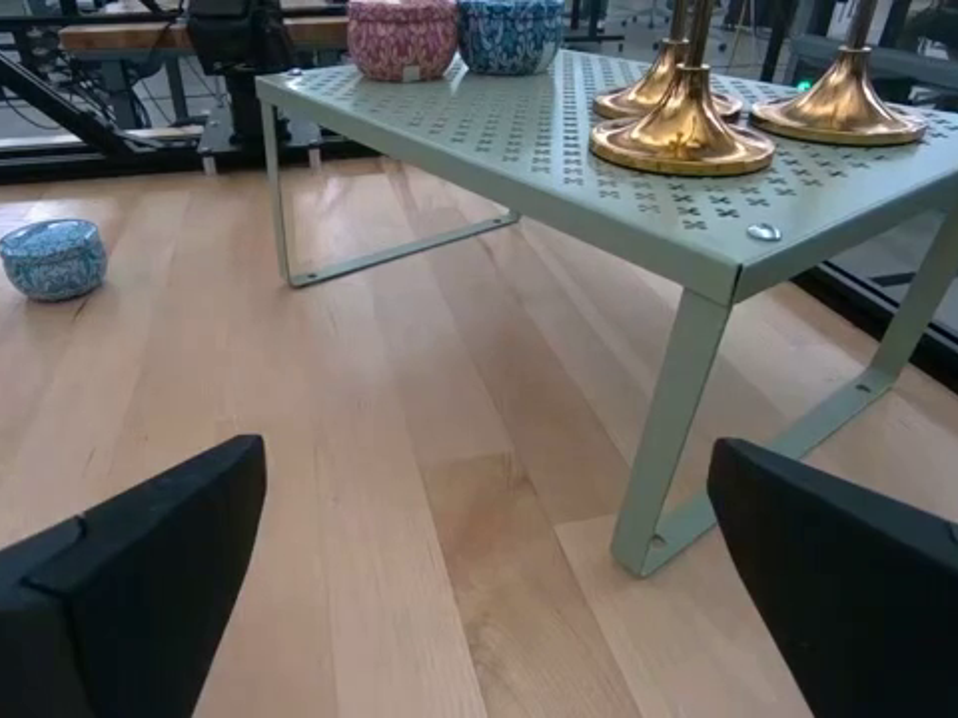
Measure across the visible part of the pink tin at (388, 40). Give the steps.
True size ≈ 6.0 cm
Endpoints: (348, 40), (456, 40)
Size in pixels = 456 - 348 = 108 px
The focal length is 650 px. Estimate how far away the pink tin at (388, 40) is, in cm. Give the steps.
Distance from the camera = focal length * true size / size in pixels = 650 * 6.0 / 108 = 36.1 cm
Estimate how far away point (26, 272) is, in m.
0.416
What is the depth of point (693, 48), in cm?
23.7
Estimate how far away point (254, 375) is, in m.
0.361
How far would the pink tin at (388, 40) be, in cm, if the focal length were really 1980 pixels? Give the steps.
Distance from the camera = focal length * true size / size in pixels = 1980 * 6.0 / 108 = 110.0 cm
